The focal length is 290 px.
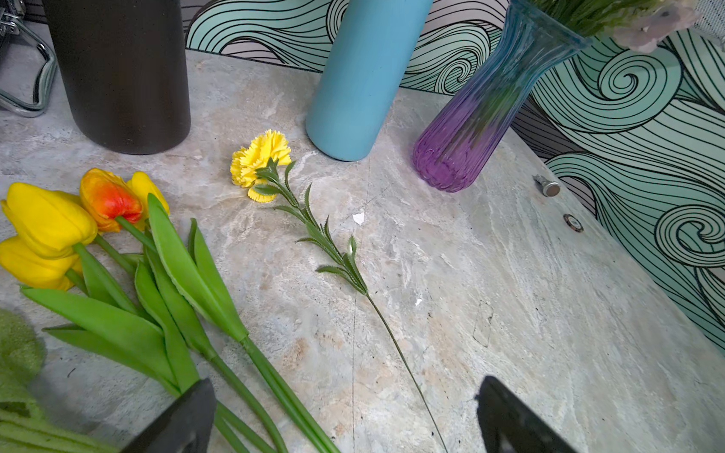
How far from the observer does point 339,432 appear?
217mm

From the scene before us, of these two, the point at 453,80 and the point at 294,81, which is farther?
the point at 453,80

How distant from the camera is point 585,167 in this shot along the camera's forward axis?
68.7 centimetres

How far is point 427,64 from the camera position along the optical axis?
667 millimetres

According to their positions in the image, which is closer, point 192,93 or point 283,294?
point 283,294

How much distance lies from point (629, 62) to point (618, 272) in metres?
0.403

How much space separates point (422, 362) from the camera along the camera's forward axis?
0.280 meters

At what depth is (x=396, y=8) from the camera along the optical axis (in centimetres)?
27.5

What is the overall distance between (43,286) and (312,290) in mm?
189

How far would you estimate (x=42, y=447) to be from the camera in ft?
0.475

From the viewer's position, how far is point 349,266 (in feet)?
0.946

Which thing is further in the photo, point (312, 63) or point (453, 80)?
point (453, 80)

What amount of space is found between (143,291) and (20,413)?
7.8 cm

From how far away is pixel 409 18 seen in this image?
285 mm

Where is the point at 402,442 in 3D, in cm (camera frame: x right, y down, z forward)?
(3.1, 16.1, 23.2)

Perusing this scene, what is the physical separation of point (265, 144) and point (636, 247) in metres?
0.761

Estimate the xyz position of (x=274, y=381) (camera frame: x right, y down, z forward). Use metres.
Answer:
(-0.065, 0.106, 0.208)

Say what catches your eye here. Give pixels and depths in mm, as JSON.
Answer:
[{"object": "blue vase", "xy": [367, 59], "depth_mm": 307}, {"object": "purple vase", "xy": [464, 139], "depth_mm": 404}, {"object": "yellow carnation", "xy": [260, 158], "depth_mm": 288}]
